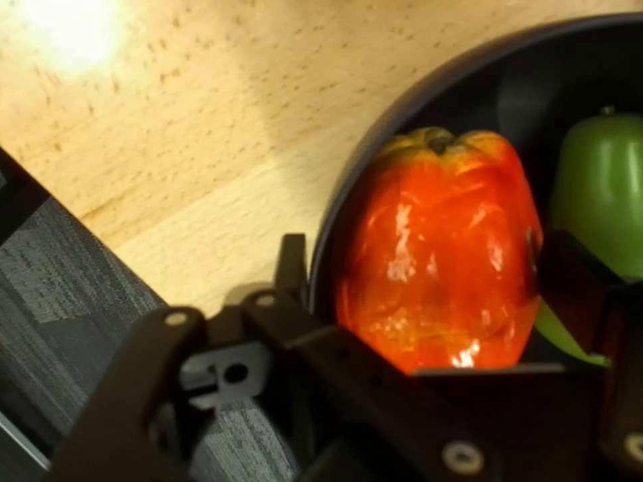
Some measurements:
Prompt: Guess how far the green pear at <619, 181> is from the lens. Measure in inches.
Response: 6.2 in

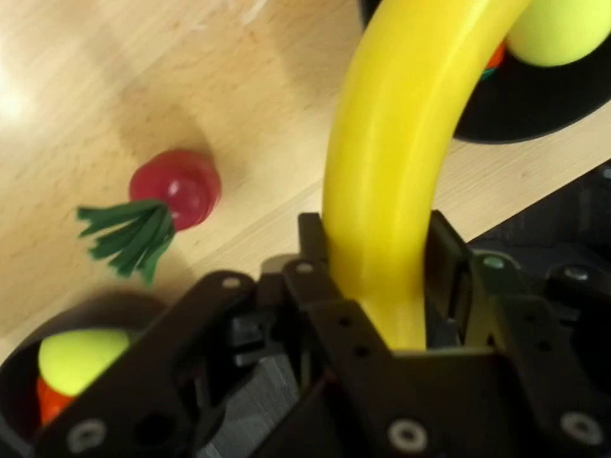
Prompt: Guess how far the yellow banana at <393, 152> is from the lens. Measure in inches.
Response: 5.0 in

